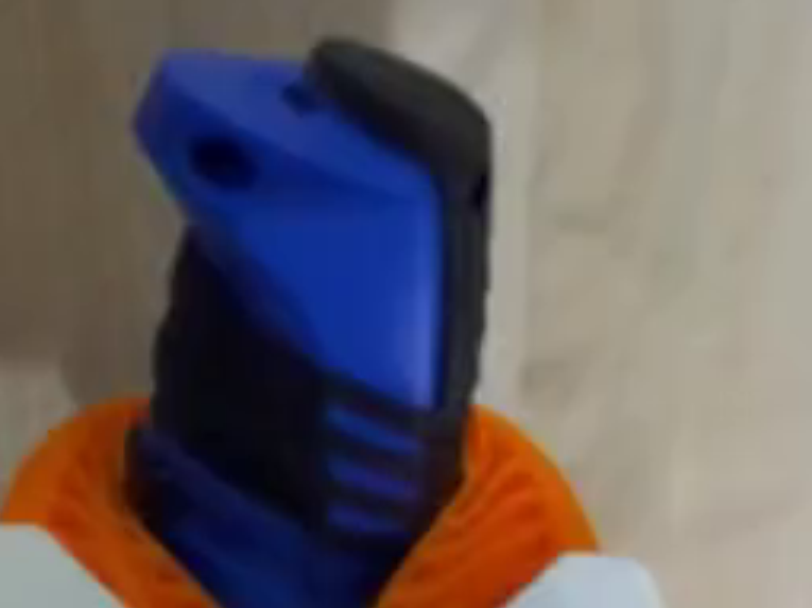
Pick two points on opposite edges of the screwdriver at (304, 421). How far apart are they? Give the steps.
True size: about 4.7 cm
Edges: (145, 419), (467, 425)
Size in pixels = sqrt((467 - 145)^2 + (425 - 419)^2) = 322 px
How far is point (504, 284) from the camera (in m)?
0.26
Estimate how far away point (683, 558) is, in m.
0.32
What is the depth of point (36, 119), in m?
0.21
